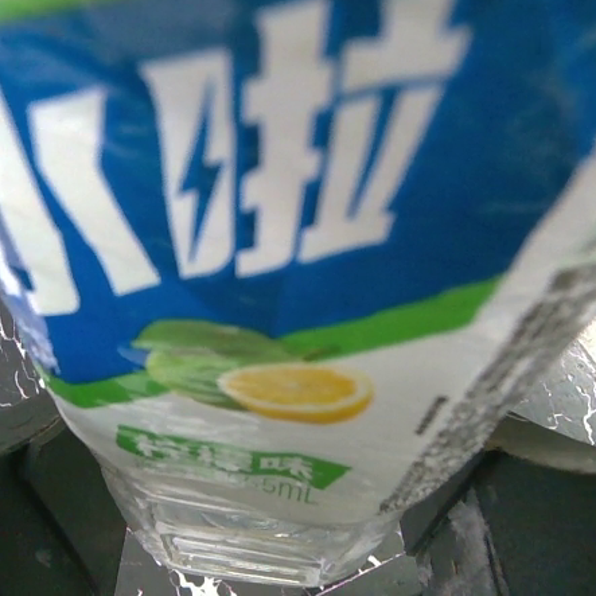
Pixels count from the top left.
Checking: how far is the bottle located at (293,205) from my camera right now (m)? Format: JSON Answer: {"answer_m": 0.048}
State the lateral offset of the bottle located at (293,205) with respect to the gripper tips. (in m) Format: JSON Positive means right. Answer: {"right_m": 0.004}
